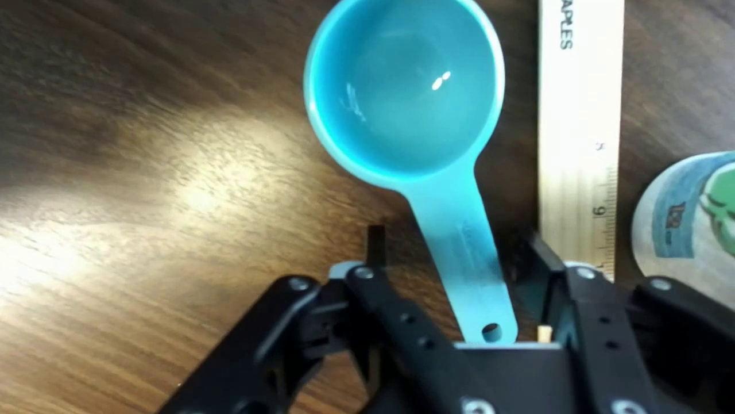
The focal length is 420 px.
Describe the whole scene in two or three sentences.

A light-blue plastic scoop lies on a shiny brown wooden surface, with a wooden ruler to its right. At the right edge is part of a round, whitish object with blue and green markings. The black fingers of a gripper reach in from the bottom of the view.

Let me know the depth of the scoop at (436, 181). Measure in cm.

Approximately 14.2 cm.

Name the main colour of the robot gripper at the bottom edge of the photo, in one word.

Black

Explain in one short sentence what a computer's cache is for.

A cache keeps frequently used data close at hand so that it can be accessed faster.

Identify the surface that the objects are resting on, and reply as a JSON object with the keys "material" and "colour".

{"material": "wood", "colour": "brown"}

